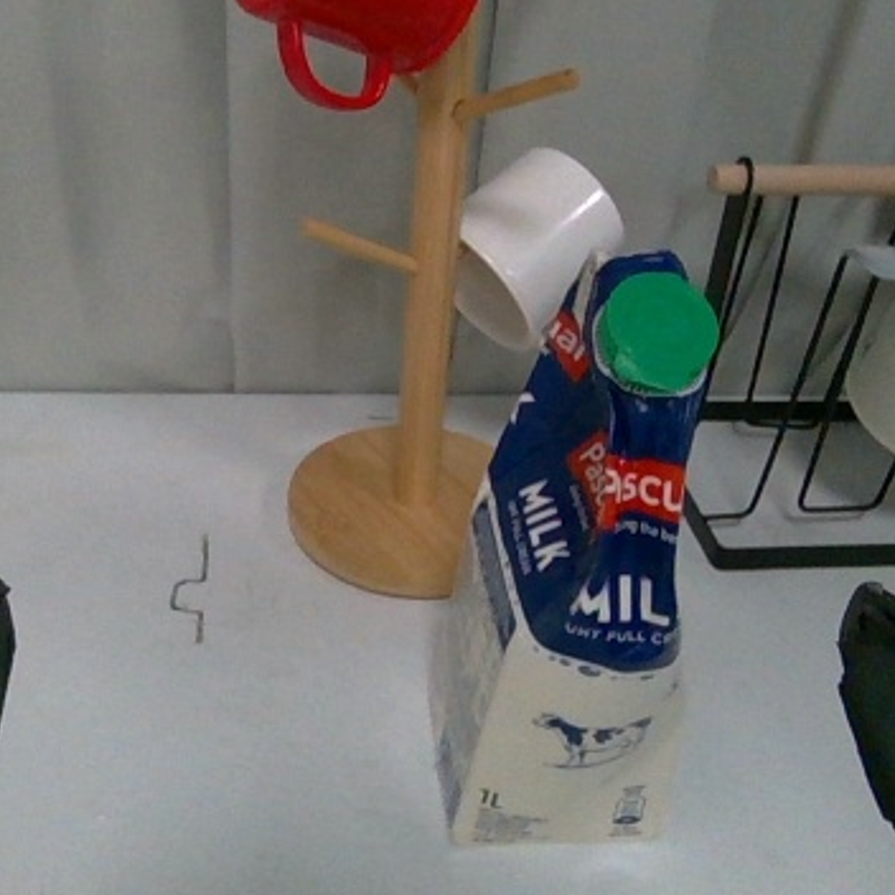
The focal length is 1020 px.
gripper pushed 40 cm where it points... still short of the green cap @ [657, 324]?
[A] No
[B] Yes
A

For alignment with the green cap @ [657, 324], is a rightward move of the end effector required?
[A] Yes
[B] No
A

